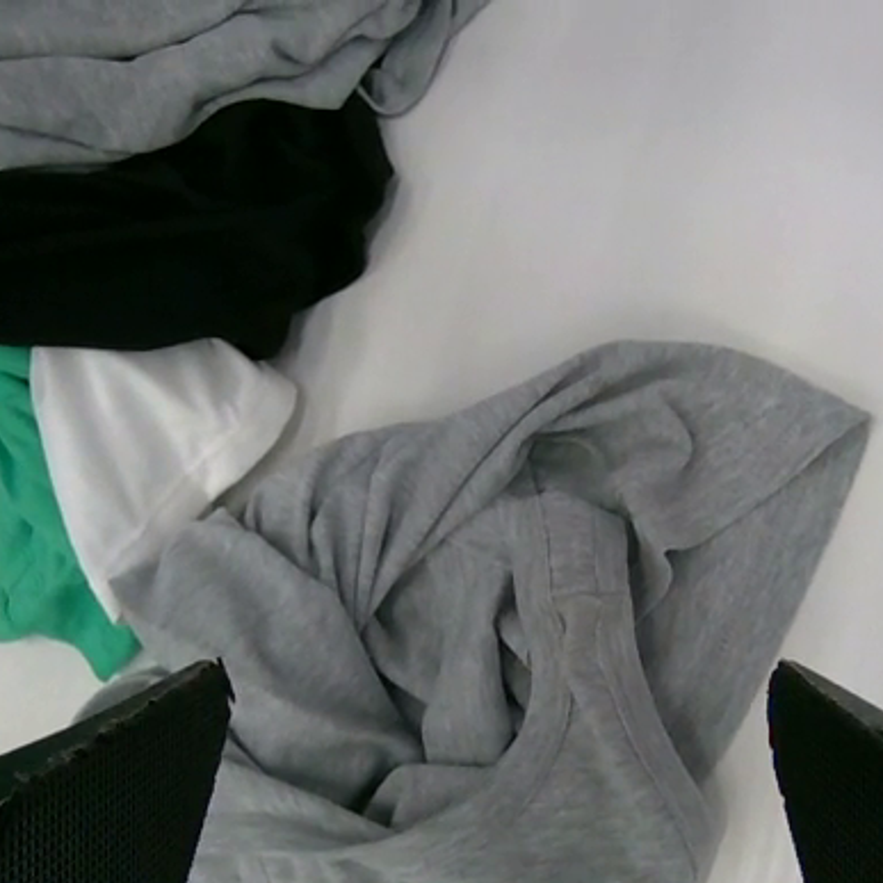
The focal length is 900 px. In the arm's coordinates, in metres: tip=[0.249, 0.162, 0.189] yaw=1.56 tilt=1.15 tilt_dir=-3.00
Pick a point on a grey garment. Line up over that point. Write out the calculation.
Grey garment: pixel (496, 621)
Where the gripper would land: (647, 729)
Offset right in the image ≈ -0.053 m
Offset up in the image ≈ 0.038 m
Image right, in the arm's axes = (cos(yaw), sin(yaw)) = (cos(1.56), sin(1.56)) = (0.011, 1.000)
Image up, in the arm's axes = (-sin(yaw), cos(yaw)) = (-1.000, 0.011)
Move = offset right × image right + offset up × image up = -0.053 × (0.011, 1.000) + 0.038 × (-1.000, 0.011) = (-0.039, -0.053) m
Goal = tip + move = (0.249, 0.162) + (-0.039, -0.053) = (0.210, 0.109) m
Distance to move = √((-0.039)² + (-0.053)²) = 0.066 m
Already lined up (within 0.02 m)? 0.066 ≥ 0.02, so no
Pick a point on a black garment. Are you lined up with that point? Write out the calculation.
Black garment: pixel (217, 233)
Where the gripper would land: (647, 729)
Offset right in the image ≈ -0.155 m
Offset up in the image ≈ 0.189 m
Image right, in the arm's axes = (cos(yaw), sin(yaw)) = (cos(1.56), sin(1.56)) = (0.011, 1.000)
Image up, in the arm's axes = (-sin(yaw), cos(yaw)) = (-1.000, 0.011)
Move = offset right × image right + offset up × image up = -0.155 × (0.011, 1.000) + 0.189 × (-1.000, 0.011) = (-0.191, -0.153) m
Goal = tip + move = (0.249, 0.162) + (-0.191, -0.153) = (0.058, 0.009) m
Distance to move = √((-0.191)² + (-0.153)²) = 0.245 m
Lined up (within 0.02 m)? 0.245 ≥ 0.02, so no
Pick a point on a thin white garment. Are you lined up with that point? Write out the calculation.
Thin white garment: pixel (151, 432)
Where the gripper would land: (647, 729)
Offset right in the image ≈ -0.183 m
Offset up in the image ≈ 0.113 m
Image right, in the arm's axes = (cos(yaw), sin(yaw)) = (cos(1.56), sin(1.56)) = (0.011, 1.000)
Image up, in the arm's axes = (-sin(yaw), cos(yaw)) = (-1.000, 0.011)
Move = offset right × image right + offset up × image up = -0.183 × (0.011, 1.000) + 0.113 × (-1.000, 0.011) = (-0.115, -0.182) m
Goal = tip + move = (0.249, 0.162) + (-0.115, -0.182) = (0.134, -0.020) m
Distance to move = √((-0.115)² + (-0.182)²) = 0.215 m
Lined up (within 0.02 m)? 0.215 ≥ 0.02, so no
